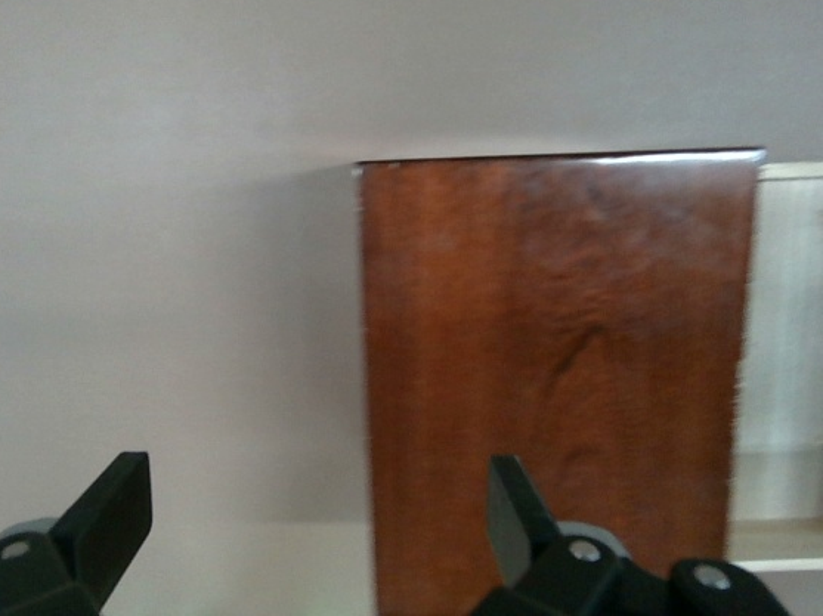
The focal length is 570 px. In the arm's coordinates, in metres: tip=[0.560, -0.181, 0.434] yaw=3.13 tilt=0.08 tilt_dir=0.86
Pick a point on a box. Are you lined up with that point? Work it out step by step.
Box: at (557, 380)
Where the gripper would land: (367, 262)
Error right in the image ≈ 0.137 m
Error up in the image ≈ -0.052 m
Image right, in the arm's axes = (cos(yaw), sin(yaw)) = (cos(3.13), sin(3.13)) = (-1.000, 0.012)
Image up, in the arm's axes = (-sin(yaw), cos(yaw)) = (-0.012, -1.000)
Move = error right · image right + error up · image up = 0.137 · (-1.000, 0.012) + (-0.052) · (-0.012, -1.000) = (-0.136, 0.054) m
Goal = tip + move = (0.560, -0.181) + (-0.136, 0.054) = (0.424, -0.127) m
Length of the move = √((-0.136)² + 0.054²) = 0.146 m
Lined up (within 0.02 m)? 0.146 ≥ 0.02, so no
